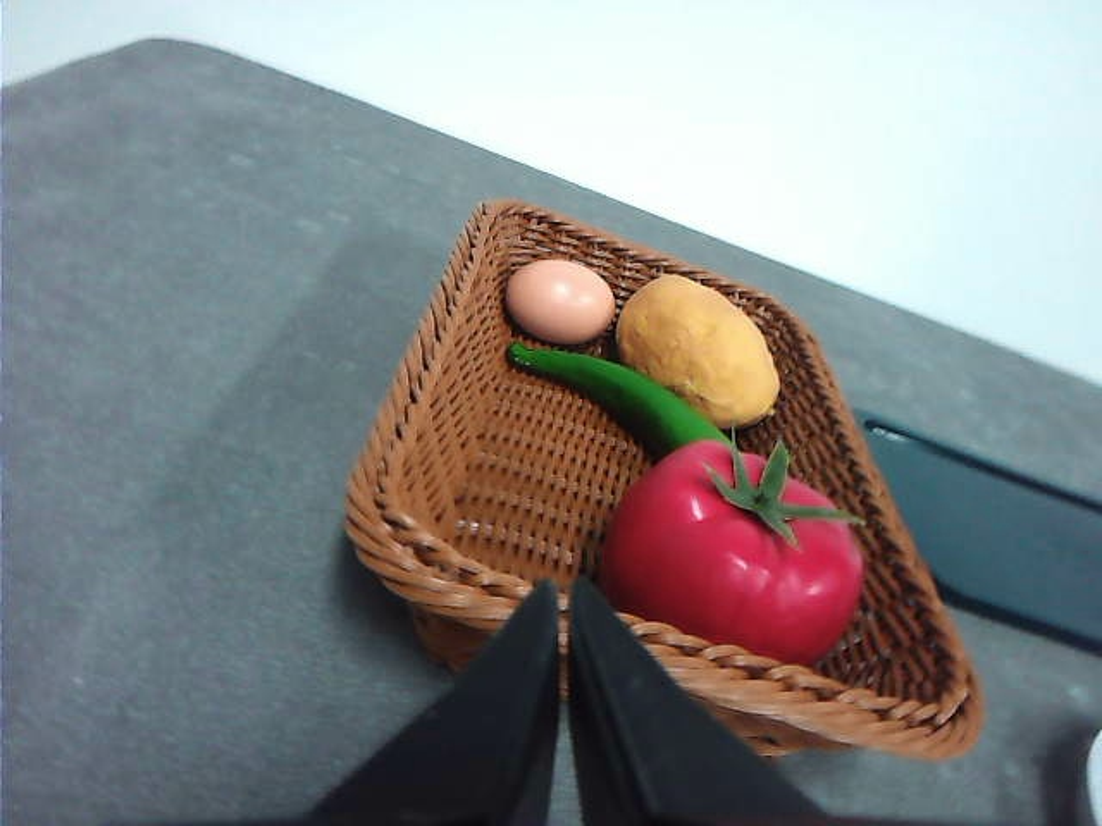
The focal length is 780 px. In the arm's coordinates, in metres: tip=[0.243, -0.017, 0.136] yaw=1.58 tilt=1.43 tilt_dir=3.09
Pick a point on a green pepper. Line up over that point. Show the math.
Green pepper: pixel (624, 393)
Spot straight below the gripper: below the image
Offset right in the image: about 0.055 m
Offset up in the image: about 0.230 m
Image right, in the arm's axes = (cos(yaw), sin(yaw)) = (cos(1.58), sin(1.58)) = (-0.009, 1.000)
Image up, in the arm's axes = (-sin(yaw), cos(yaw)) = (-1.000, -0.009)
Move = offset right * image right + offset up * image up = 0.055 * (-0.009, 1.000) + 0.230 * (-1.000, -0.009) = (-0.230, 0.053) m
New position = tip + move = (0.243, -0.017) + (-0.230, 0.053) = (0.013, 0.036) m
Distance to move = sqrt((-0.230)^2 + 0.053^2) = 0.236 m
Lined up before the move (within 0.02 m)? 0.236 >= 0.02, so no
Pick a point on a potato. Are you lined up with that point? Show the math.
Potato: pixel (698, 350)
Spot straight below the gripper: below the image
Offset right in the image: about 0.083 m
Offset up in the image: about 0.245 m
Image right, in the arm's axes = (cos(yaw), sin(yaw)) = (cos(1.58), sin(1.58)) = (-0.009, 1.000)
Image up, in the arm's axes = (-sin(yaw), cos(yaw)) = (-1.000, -0.009)
Move = offset right * image right + offset up * image up = 0.083 * (-0.009, 1.000) + 0.245 * (-1.000, -0.009) = (-0.246, 0.081) m
New position = tip + move = (0.243, -0.017) + (-0.246, 0.081) = (-0.003, 0.064) m
Distance to move = sqrt((-0.246)^2 + 0.081^2) = 0.259 m
Lined up (within 0.02 m)? 0.259 >= 0.02, so no
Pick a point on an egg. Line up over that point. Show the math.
Egg: pixel (560, 302)
Spot straight below the gripper: below the image
Offset right in the image: about 0.019 m
Offset up in the image: about 0.279 m
Image right, in the arm's axes = (cos(yaw), sin(yaw)) = (cos(1.58), sin(1.58)) = (-0.009, 1.000)
Image up, in the arm's axes = (-sin(yaw), cos(yaw)) = (-1.000, -0.009)
Move = offset right * image right + offset up * image up = 0.019 * (-0.009, 1.000) + 0.279 * (-1.000, -0.009) = (-0.279, 0.016) m
New position = tip + move = (0.243, -0.017) + (-0.279, 0.016) = (-0.036, -0.001) m
Distance to move = sqrt((-0.279)^2 + 0.016^2) = 0.279 m
Lined up before the move (within 0.02 m)? 0.279 >= 0.02, so no
